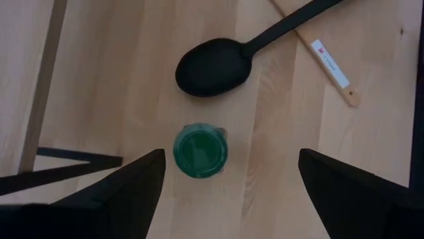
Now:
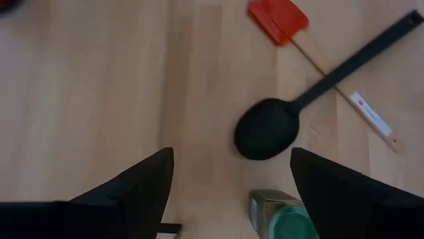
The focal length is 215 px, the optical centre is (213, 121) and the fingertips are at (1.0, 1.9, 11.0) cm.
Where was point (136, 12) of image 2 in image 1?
out of view
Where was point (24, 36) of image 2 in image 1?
out of view
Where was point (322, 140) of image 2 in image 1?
[275, 88]
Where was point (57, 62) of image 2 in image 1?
out of view
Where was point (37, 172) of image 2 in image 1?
out of view
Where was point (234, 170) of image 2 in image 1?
[176, 106]
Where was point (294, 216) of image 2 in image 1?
[201, 131]
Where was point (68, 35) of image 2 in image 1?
out of view
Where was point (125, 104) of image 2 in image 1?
out of view
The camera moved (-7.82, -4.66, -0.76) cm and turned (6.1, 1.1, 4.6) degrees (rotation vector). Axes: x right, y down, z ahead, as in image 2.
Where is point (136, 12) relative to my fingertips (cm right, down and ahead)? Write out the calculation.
Same point in image 1: out of view, so can't triangulate
Depth by eye ≈ 16.4 cm
Right of the camera = (x − centre x) × depth / focal length = (136 − 213) × 16.4 / 215 = -5.9 cm
Down from the camera = (y − centre y) × depth / focal length = (12 − 121) × 16.4 / 215 = -8.3 cm
Offset = (right, down, depth) − fingertips = (-5.9, -8.3, 16.4) − (1.0, 1.9, 11.0) = (-6.9, -10.2, 5.4) cm
Between the fingers? no
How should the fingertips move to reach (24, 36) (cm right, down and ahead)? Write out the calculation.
Same point in image 1: out of view, so can't triangulate
Depth by eye ≈ 16.0 cm
Right of the camera ≈ -14.2 cm
Down from the camera ≈ -6.4 cm
Offset = (right, down, depth) − fingertips = (-14.2, -6.4, 16.0) − (1.0, 1.9, 11.0) = (-15.2, -8.3, 5.0) cm
Between the fingers? no
